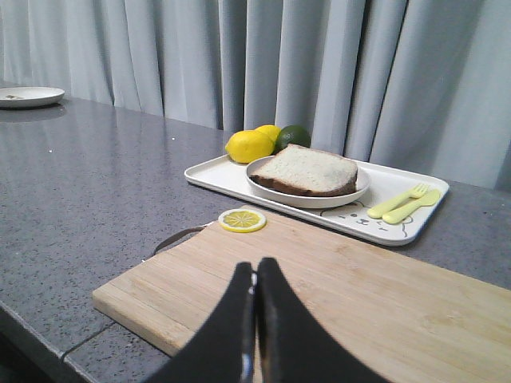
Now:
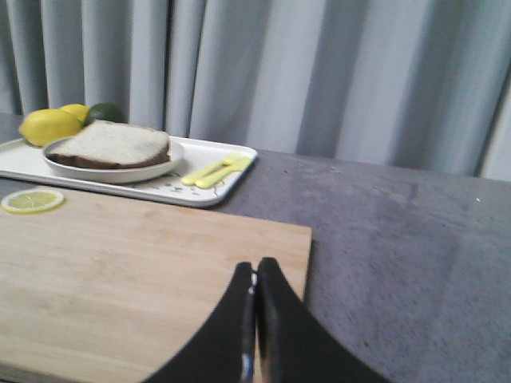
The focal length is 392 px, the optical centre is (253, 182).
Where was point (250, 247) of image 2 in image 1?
[452, 309]
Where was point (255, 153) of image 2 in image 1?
[447, 186]
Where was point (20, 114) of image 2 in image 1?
[221, 129]
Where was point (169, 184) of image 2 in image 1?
[355, 215]
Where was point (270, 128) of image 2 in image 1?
[465, 157]
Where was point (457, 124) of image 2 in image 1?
out of view
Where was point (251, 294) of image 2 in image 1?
on the gripper
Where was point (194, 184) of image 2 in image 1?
[380, 218]
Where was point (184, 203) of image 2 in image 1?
[373, 239]
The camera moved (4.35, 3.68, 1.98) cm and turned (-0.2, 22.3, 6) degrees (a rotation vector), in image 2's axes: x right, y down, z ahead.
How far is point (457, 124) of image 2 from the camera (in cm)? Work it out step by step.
Match in image 1: out of view, so can't triangulate
Estimated depth ~ 71.0 cm
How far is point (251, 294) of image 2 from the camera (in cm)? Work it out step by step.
Match in image 1: it moves with the camera, so can't triangulate
Estimated depth ~ 9.1 cm
